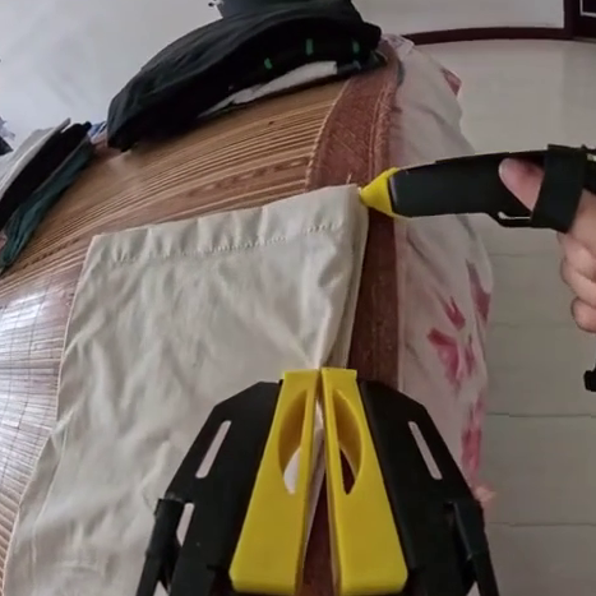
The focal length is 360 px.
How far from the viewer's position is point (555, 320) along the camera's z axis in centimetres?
102.0

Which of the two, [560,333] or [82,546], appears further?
[560,333]

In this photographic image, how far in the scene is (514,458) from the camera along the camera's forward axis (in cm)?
82.3

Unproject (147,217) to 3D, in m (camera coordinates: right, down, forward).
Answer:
(-0.222, -0.125, 0.515)

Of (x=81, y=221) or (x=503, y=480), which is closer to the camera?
(x=81, y=221)

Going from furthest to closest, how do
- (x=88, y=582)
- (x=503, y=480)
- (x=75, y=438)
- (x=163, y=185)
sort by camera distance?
(x=503, y=480) > (x=163, y=185) > (x=75, y=438) > (x=88, y=582)

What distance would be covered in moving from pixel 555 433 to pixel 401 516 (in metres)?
1.09

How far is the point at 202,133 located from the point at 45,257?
15.06 inches

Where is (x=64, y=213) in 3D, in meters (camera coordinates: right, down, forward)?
(-0.508, -0.205, 0.705)

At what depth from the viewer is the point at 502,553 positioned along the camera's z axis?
67.8 centimetres

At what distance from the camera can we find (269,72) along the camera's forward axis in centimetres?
58.6

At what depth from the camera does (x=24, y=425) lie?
1.260 feet

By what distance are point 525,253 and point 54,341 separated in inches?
56.49

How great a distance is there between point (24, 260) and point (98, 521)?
65.2 centimetres

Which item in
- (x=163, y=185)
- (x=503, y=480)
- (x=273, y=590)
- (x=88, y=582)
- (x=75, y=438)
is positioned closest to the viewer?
(x=273, y=590)

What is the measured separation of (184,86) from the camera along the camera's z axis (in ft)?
1.95

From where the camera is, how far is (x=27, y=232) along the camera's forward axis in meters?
0.70

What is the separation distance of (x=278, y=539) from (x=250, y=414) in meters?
0.04

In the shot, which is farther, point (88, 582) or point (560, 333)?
point (560, 333)

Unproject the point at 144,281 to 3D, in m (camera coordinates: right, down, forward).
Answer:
(-0.175, -0.024, 0.399)

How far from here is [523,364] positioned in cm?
97.8

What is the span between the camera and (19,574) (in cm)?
25.2

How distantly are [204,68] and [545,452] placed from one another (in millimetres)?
1208
